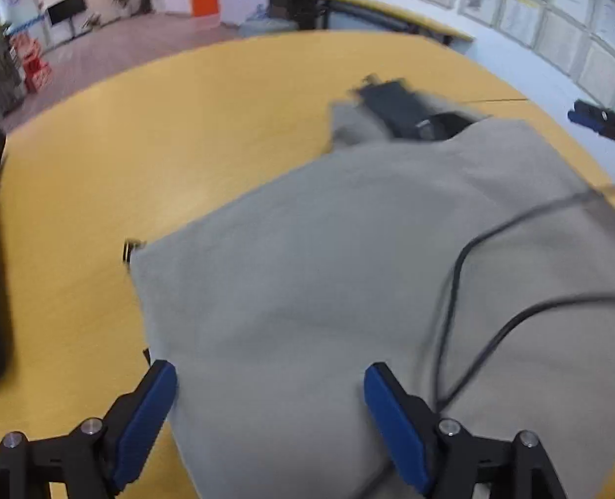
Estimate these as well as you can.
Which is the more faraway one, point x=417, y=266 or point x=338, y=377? point x=417, y=266
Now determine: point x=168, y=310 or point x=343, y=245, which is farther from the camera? point x=343, y=245
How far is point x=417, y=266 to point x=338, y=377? ~7.5 cm
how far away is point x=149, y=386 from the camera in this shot ~8.5 cm
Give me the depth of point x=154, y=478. ~10.6 cm
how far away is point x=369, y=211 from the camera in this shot ~17.4 cm
